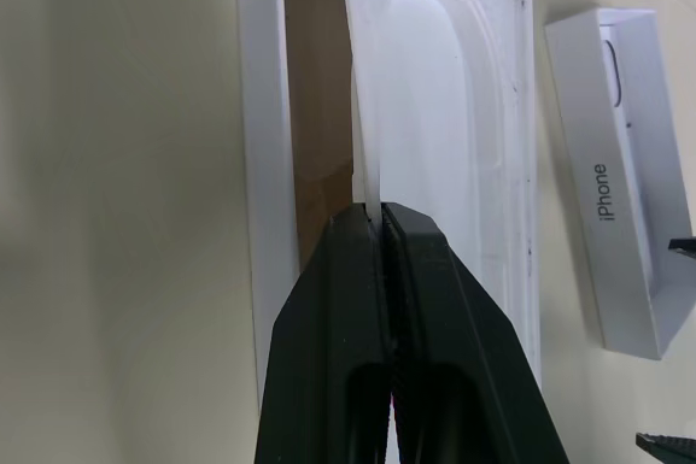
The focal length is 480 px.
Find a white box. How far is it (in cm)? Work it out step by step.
Location: (603, 48)
Edge pixels: (598, 8), (657, 358)
Size in pixels = √((657 - 598)² + (358 - 8)²) = 355 px
Actual size ≈ 19.8 cm
Depth = focal length · actual size / size in pixels = 480 · 19.8 / 355 = 26.8 cm
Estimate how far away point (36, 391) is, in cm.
9.4
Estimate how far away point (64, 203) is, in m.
0.100
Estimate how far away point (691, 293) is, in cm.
32.5
